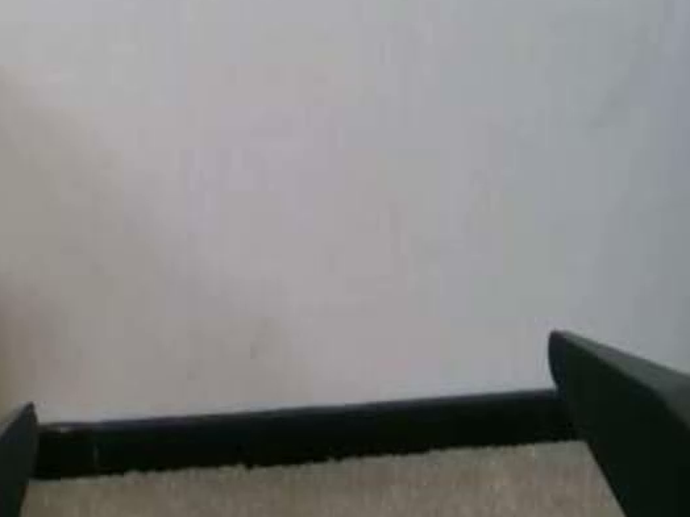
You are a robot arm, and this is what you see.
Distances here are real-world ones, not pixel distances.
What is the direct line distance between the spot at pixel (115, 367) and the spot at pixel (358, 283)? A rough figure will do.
My estimate is 259 mm.
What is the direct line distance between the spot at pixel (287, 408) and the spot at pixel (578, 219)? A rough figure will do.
My estimate is 324 mm.
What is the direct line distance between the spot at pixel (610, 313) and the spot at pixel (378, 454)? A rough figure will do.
My estimate is 263 mm.
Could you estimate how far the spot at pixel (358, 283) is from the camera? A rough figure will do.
The camera is 652 mm from the spot at pixel (358, 283).
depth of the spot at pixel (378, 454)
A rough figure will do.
The camera is 710 mm from the spot at pixel (378, 454).
